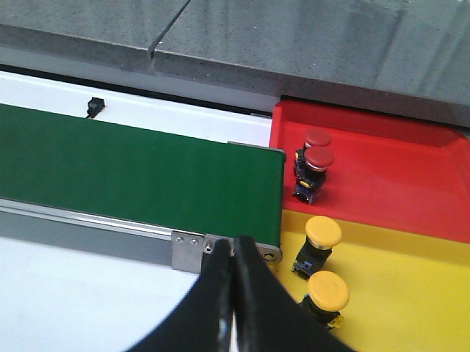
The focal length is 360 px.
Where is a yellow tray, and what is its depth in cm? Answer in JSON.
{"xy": [407, 279], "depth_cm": 43.2}
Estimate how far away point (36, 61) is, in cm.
64.6
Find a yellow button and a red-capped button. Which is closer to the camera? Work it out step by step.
Yellow button: pixel (328, 292), depth: about 32.7 cm
Red-capped button: pixel (317, 137), depth: about 49.2 cm
Depths: 32.7 < 49.2
Closer to the camera: yellow button
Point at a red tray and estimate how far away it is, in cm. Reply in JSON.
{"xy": [399, 175], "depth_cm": 56.7}
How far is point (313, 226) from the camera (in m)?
0.380
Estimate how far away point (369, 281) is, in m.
0.424
